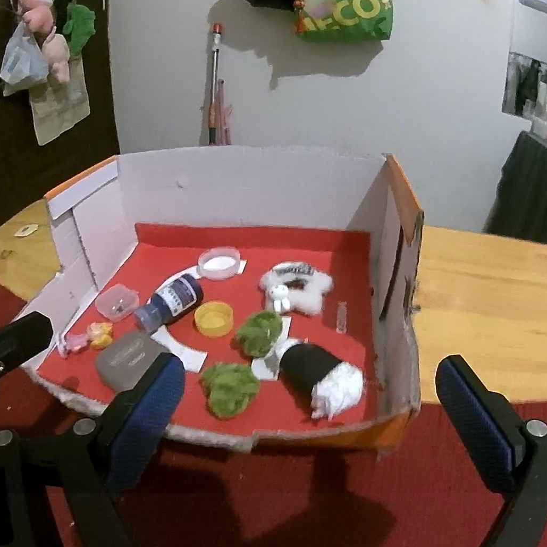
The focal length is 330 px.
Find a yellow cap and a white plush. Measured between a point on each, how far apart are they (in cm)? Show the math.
Yellow cap: at (214, 318), depth ~ 24.6 cm
White plush: at (295, 286), depth ~ 27.8 cm
Gap in the image plane ~ 6.6 cm
Depth gap = 27.8 - 24.6 = 3.2 cm
Straight-line distance = sqrt(gap in the image plane**2 + depth gap**2) = sqrt(6.6**2 + 3.2**2) = 7.3 cm
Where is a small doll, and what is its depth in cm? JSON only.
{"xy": [91, 338], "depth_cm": 20.8}
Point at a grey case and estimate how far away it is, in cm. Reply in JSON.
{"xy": [128, 357], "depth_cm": 18.9}
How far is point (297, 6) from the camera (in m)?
0.819
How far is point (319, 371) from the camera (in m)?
0.183
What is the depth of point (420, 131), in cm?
112.8
